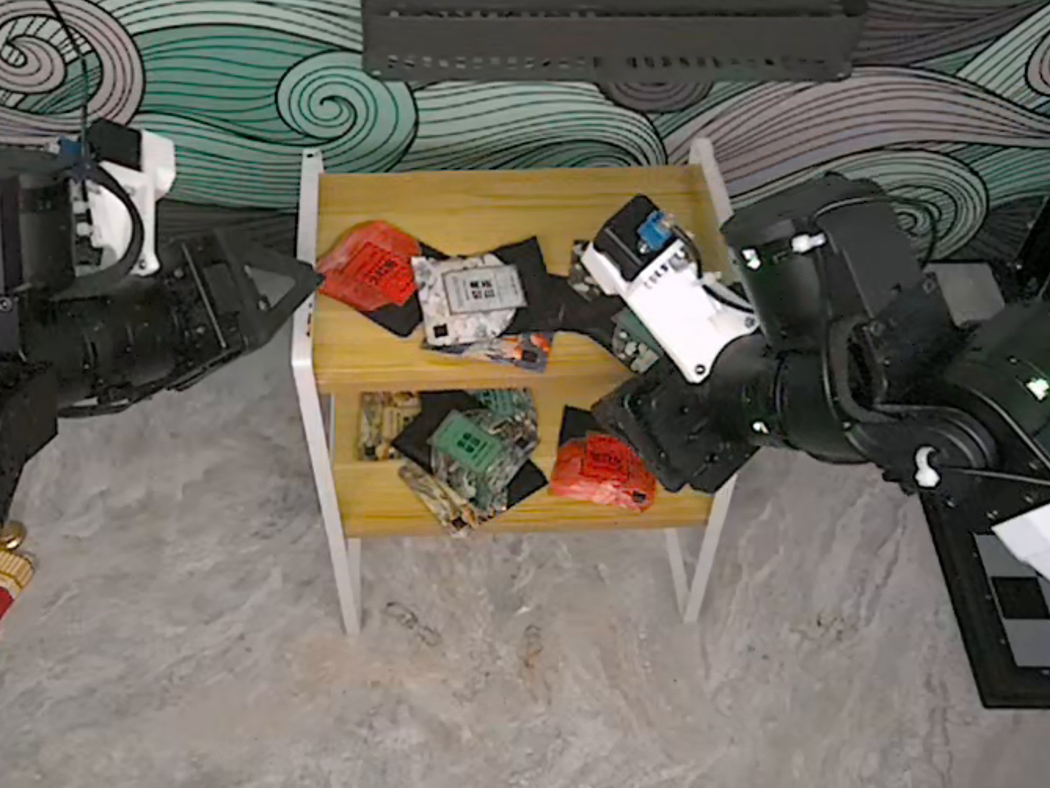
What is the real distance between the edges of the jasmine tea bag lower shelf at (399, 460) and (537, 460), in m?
0.11
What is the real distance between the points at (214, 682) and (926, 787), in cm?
56.6
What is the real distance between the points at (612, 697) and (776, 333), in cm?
51.3
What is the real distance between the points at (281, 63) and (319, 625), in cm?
53.0
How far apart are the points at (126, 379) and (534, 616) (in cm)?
51.1
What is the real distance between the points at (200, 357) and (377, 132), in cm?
61.5
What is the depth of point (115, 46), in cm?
108.3
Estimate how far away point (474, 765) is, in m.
0.89
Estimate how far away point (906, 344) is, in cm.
47.8
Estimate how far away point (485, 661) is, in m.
0.95
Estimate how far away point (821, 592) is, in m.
0.99
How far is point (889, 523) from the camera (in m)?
1.03
